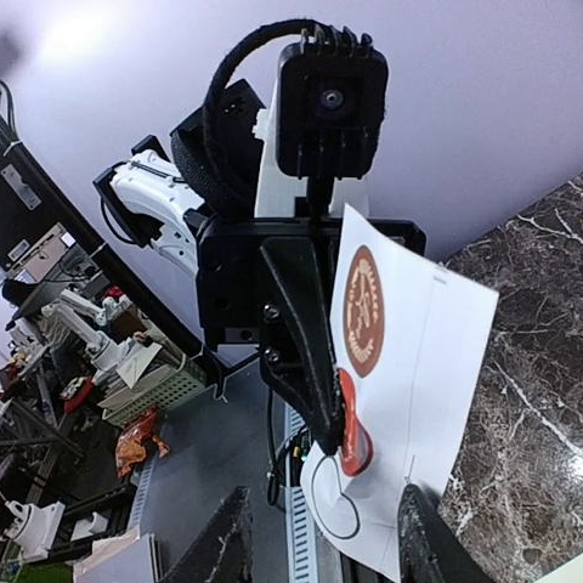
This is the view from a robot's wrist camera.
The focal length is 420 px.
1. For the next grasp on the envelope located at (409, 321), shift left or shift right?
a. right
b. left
a.
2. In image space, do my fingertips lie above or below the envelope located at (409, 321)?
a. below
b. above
a.
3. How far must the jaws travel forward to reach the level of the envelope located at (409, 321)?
16 millimeters
